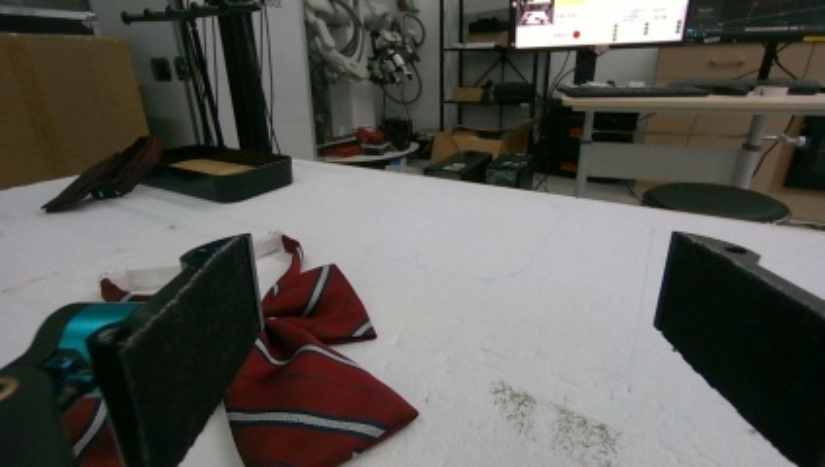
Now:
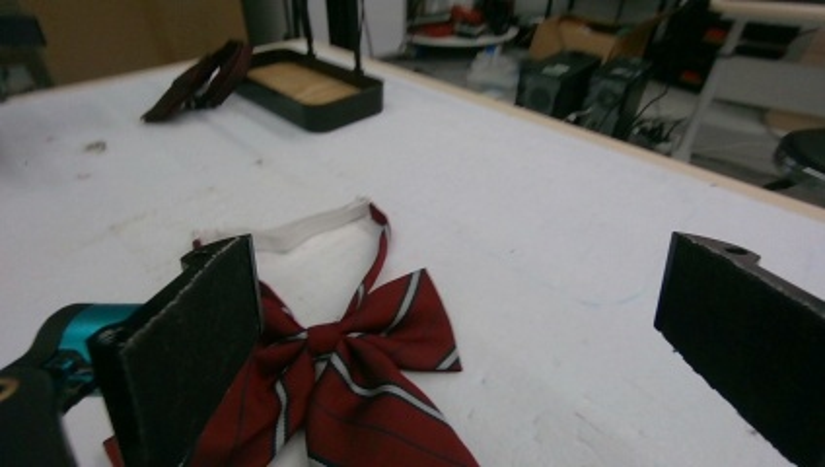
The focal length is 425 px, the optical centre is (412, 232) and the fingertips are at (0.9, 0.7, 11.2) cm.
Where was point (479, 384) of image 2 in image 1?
[394, 344]
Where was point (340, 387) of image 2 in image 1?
[260, 359]
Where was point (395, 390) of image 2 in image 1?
[312, 347]
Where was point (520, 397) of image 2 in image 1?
[431, 347]
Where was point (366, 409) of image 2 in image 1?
[284, 368]
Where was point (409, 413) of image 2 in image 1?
[325, 362]
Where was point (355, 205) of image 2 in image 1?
[268, 238]
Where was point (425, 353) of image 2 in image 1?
[341, 325]
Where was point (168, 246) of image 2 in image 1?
[71, 295]
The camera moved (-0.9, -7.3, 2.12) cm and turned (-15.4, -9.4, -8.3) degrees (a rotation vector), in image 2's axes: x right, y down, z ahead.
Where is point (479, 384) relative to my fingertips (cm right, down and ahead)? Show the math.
Match in image 1: (394, 344)
Lens distortion: small
Without the rotation = (394, 344) rotated by (15.4, 9.4, 8.3) degrees = (456, 229)
Shift in y = 229 - 384 = -155 px
Pixels from centre = 229 - 232 = -3 px
Depth = (focal length · move down - pixels from centre · move ahead) / shift = (425 · (-7.3) - (-3) · 2.12) / (-155) = (-3102.5 - (-6.36)) / (-155) = -3096.14 / (-155) = 20.0 cm
Right of the camera = (x - centre x) · depth / focal length = (479 - 412) · 20.0 / 425 = 3.2 cm
Down from the camera = (y - centre y) · depth / focal length = (384 - 232) · 20.0 / 425 = 7.2 cm
Offset = (right, down, depth) - fingertips = (3.2, 7.2, 20.0) - (0.9, 0.7, 11.2) = (2.3, 6.5, 8.8) cm
If I closed now, would that point be between the fingertips? no
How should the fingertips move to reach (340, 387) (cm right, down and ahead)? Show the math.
Match in image 1: (260, 359)
Lens distortion: small
Without the rotation = (260, 359) rotated by (15.4, 9.4, 8.3) degrees = (332, 222)
Shift in y = 222 - 387 = -165 px
Pixels from centre = 222 - 232 = -10 px
Depth = (focal length · move down - pixels from centre · move ahead) / shift = (425 · (-7.3) - (-10) · 2.12) / (-165) = (-3102.5 - (-21.2)) / (-165) = -3081.3 / (-165) = 18.7 cm
Right of the camera = (x - centre x) · depth / focal length = (340 - 412) · 18.7 / 425 = -3.2 cm
Down from the camera = (y - centre y) · depth / focal length = (387 - 232) · 18.7 / 425 = 6.8 cm
Offset = (right, down, depth) - fingertips = (-3.2, 6.8, 18.7) - (0.9, 0.7, 11.2) = (-4.1, 6.1, 7.5) cm
If I closed now, would that point be between the fingertips? no
